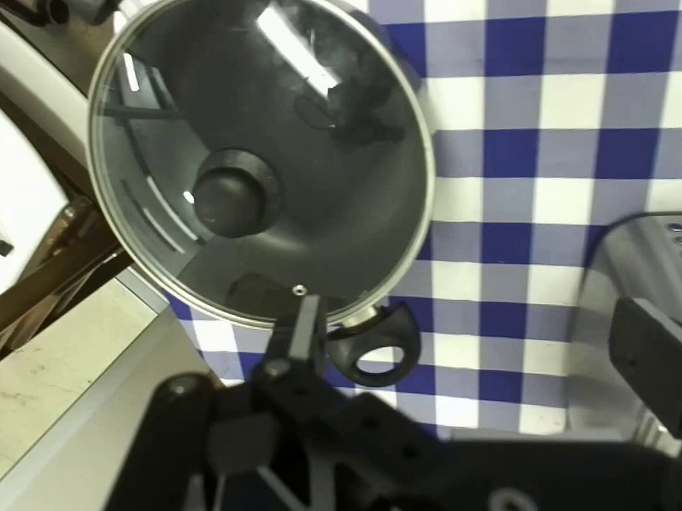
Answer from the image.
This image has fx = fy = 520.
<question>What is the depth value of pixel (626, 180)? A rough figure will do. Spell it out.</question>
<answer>Forty centimetres</answer>
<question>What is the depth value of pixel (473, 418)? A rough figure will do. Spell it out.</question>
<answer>Fifty-six centimetres</answer>
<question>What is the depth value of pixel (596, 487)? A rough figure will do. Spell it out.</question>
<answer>Eight centimetres</answer>
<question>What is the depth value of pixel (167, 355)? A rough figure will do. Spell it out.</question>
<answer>One hundred forty centimetres</answer>
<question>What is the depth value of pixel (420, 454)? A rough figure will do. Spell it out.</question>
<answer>Eight centimetres</answer>
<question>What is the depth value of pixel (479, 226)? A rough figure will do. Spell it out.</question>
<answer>Forty-five centimetres</answer>
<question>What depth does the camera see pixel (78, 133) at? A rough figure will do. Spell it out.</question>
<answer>Ninety centimetres</answer>
